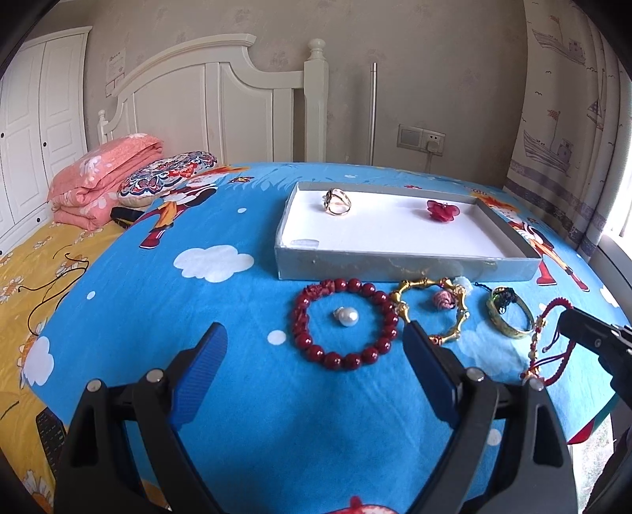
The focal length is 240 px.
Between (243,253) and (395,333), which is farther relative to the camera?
(243,253)

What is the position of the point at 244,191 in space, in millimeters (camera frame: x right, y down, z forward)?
(-116, -112, 377)

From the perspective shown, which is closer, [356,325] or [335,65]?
[356,325]

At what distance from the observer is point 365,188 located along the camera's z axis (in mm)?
322

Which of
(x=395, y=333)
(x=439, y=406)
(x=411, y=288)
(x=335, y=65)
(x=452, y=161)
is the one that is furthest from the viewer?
(x=452, y=161)

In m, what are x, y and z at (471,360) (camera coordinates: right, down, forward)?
(0.110, 0.070, 0.136)

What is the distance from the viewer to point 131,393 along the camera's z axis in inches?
2.32

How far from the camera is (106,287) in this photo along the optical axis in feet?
0.610

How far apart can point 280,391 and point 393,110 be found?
2.886 feet

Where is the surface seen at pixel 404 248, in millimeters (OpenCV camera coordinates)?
(94, -13, 245)

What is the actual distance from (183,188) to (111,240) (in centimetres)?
46.2

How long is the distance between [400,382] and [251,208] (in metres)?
0.283

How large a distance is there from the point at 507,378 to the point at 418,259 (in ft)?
0.397

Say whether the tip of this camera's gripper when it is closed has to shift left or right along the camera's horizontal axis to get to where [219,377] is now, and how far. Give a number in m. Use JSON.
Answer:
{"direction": "left", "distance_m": 0.059}

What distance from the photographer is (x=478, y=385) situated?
0.060 metres

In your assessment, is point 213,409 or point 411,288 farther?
point 411,288

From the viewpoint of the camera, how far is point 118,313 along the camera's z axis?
161 millimetres

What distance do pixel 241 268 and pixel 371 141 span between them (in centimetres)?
68.8

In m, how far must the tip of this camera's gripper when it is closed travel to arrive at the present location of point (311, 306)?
0.051

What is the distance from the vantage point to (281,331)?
0.162 m

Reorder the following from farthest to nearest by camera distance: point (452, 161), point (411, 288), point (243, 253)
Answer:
point (452, 161), point (243, 253), point (411, 288)

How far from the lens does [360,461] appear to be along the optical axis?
9.1 centimetres

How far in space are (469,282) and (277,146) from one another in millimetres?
843

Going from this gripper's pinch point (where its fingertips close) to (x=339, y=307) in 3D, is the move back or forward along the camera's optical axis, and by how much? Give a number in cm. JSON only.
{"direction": "forward", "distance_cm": 4.1}

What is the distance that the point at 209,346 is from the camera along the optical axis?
3.72 inches

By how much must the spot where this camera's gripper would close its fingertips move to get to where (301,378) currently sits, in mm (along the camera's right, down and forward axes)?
(-8, 35, 3)

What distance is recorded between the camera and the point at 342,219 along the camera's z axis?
0.291m
